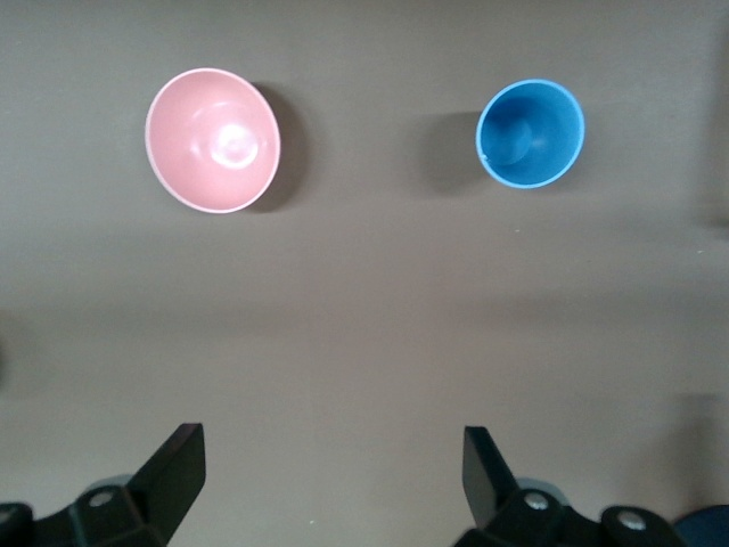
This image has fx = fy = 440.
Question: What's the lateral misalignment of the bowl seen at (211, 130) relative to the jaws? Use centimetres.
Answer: 15.1 left

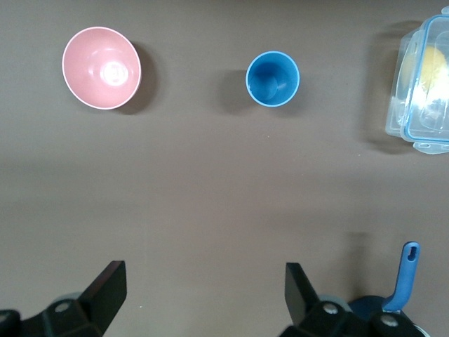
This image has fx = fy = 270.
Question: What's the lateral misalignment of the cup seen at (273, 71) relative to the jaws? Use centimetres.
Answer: 10.0 right

